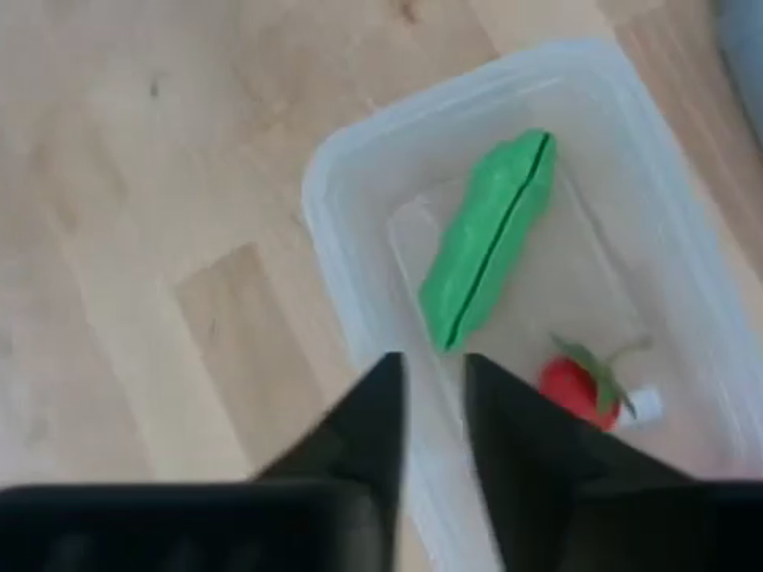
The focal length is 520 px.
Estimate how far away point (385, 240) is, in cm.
22.4
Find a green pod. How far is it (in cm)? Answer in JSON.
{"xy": [504, 204], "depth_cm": 19.1}
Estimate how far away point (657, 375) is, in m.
0.204
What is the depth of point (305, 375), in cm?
23.0
